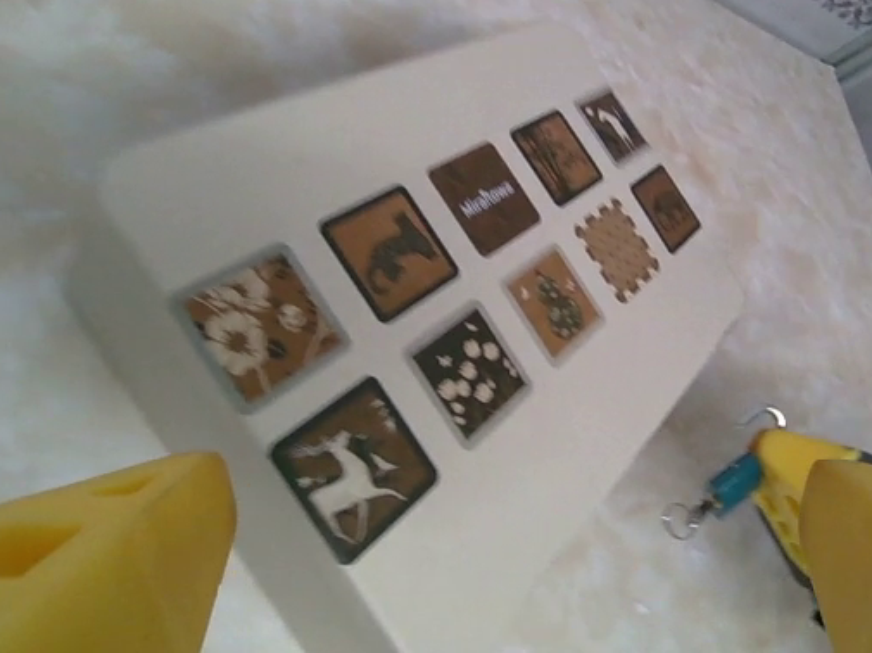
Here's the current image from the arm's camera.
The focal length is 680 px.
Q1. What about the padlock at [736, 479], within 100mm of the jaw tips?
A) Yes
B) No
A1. B) No

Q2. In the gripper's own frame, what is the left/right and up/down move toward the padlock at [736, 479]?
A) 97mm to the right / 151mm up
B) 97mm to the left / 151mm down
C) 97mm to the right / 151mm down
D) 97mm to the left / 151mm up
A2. C) 97mm to the right / 151mm down

